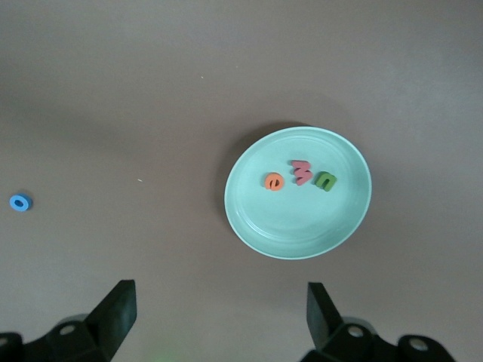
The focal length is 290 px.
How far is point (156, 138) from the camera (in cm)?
38.2
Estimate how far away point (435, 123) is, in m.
0.384
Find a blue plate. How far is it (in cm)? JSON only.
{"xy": [296, 222], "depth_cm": 43.3}
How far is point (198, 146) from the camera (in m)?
0.388
